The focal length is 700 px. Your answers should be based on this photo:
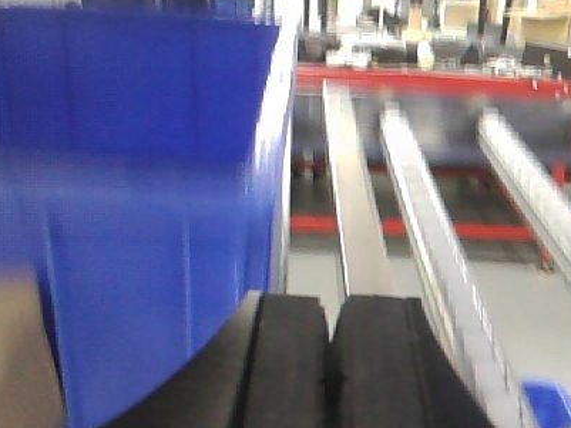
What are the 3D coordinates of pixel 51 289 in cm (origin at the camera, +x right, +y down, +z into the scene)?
(-11.5, 3.7, 35.4)

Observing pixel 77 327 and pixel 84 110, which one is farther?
pixel 84 110

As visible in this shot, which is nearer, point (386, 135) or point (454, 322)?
point (454, 322)

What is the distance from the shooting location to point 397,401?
8.8 cm

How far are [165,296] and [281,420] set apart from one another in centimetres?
26.6

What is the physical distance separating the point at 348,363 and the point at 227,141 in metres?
0.72

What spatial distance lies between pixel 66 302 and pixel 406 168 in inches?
20.88

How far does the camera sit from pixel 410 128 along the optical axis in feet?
3.09

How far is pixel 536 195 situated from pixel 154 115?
437mm

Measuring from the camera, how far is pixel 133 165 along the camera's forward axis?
30.93 inches

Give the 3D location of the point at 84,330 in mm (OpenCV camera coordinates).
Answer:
(-103, 60, 369)

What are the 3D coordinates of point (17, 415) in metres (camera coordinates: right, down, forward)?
(-0.120, 0.091, 0.327)

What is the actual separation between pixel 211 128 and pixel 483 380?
1.424ft

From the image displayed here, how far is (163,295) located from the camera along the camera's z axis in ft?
1.14

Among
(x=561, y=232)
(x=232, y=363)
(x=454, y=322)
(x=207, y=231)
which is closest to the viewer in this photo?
(x=232, y=363)

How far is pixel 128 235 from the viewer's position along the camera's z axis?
0.33 m

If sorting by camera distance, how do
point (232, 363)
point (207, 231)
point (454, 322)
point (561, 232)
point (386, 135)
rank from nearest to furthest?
point (232, 363) → point (207, 231) → point (454, 322) → point (561, 232) → point (386, 135)

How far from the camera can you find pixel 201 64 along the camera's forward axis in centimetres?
76.2

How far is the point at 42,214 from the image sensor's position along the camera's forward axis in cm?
33.3

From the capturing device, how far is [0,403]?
0.31m

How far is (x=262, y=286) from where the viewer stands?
351mm

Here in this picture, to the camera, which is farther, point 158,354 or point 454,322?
point 454,322
